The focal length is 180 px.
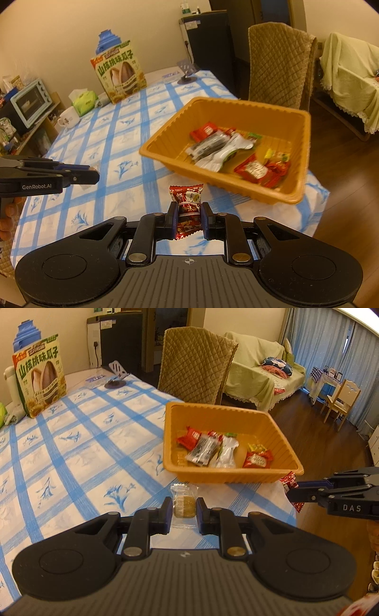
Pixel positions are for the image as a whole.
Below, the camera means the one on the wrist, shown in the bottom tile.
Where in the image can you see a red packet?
[188,438]

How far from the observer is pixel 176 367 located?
0.93 m

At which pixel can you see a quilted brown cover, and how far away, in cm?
[196,365], 85.6 cm

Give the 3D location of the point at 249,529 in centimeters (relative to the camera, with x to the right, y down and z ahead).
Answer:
(3.6, 4.0, 8.8)

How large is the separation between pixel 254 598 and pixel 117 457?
36.3 centimetres

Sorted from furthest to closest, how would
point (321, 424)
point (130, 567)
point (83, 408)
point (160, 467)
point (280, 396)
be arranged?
point (321, 424) > point (280, 396) > point (83, 408) > point (160, 467) > point (130, 567)

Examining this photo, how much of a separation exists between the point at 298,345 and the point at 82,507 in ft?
15.65

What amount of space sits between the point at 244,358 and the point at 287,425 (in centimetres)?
104.7

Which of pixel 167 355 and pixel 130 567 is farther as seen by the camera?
pixel 167 355

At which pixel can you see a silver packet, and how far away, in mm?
(227, 453), 366 mm

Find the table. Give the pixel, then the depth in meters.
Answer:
(83, 450), 0.360 meters

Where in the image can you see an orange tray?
(227, 474)

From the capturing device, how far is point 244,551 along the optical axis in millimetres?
59

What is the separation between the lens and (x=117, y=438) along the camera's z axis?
399mm

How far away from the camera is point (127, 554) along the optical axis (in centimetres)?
5.7

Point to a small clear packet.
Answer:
(184, 501)

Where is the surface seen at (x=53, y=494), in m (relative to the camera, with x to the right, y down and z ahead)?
(-0.256, 0.072, 0.271)

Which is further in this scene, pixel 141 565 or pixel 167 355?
pixel 167 355

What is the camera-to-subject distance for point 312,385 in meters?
2.68

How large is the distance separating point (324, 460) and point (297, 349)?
10.129 feet

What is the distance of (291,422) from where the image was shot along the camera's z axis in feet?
7.00

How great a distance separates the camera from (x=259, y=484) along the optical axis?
0.35 metres

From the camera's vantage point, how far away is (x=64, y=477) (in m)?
0.30
